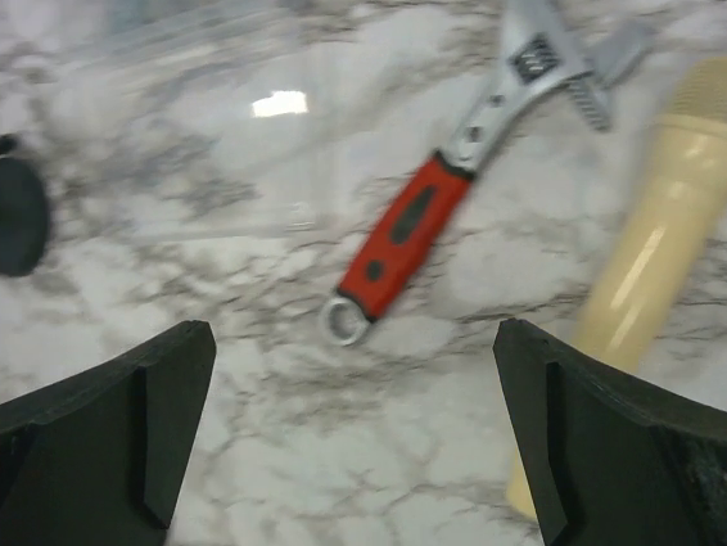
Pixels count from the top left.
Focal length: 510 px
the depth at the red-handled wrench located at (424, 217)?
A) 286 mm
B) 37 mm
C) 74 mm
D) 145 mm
A
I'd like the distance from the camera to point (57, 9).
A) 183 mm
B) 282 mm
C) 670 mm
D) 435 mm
D
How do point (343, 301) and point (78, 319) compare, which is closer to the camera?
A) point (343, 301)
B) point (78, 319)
A
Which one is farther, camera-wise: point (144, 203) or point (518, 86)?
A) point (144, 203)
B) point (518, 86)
A
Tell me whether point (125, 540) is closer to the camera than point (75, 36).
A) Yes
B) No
A
